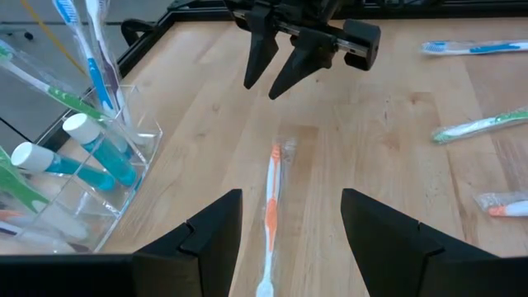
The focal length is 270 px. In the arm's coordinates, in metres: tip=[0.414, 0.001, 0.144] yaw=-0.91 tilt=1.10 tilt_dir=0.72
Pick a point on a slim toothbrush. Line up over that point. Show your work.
Slim toothbrush: pixel (460, 131)
Where the gripper would land: (297, 296)
Gap right in the picture ≈ 0.193 m
Gap up in the picture ≈ 0.157 m
Picture right, in the arm's axes = (cos(yaw), sin(yaw)) = (cos(-0.91), sin(-0.91)) = (0.614, -0.790)
Picture up, in the arm's axes = (-sin(yaw), cos(yaw)) = (0.790, 0.614)
Move = gap right × picture right + gap up × picture up = 0.193 × (0.614, -0.790) + 0.157 × (0.790, 0.614) = (0.243, -0.056) m
Target = tip + move = (0.414, 0.001) + (0.243, -0.056) = (0.657, -0.055) m
Distance to move = √(0.243² + (-0.056)²) = 0.249 m
Already lined up (within 0.02 m)? 0.249 ≥ 0.02, so no
